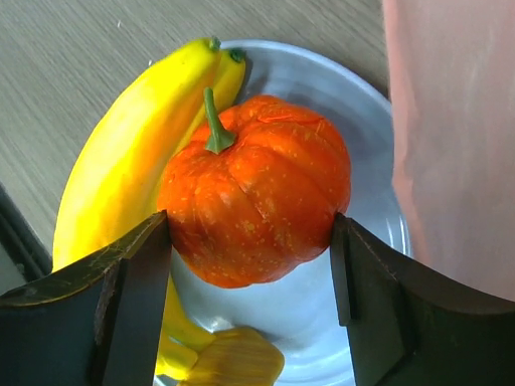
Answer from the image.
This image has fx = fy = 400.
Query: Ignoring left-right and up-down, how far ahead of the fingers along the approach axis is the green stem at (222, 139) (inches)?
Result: 0.9 in
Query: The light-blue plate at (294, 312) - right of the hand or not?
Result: yes
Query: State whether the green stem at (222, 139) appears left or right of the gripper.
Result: left
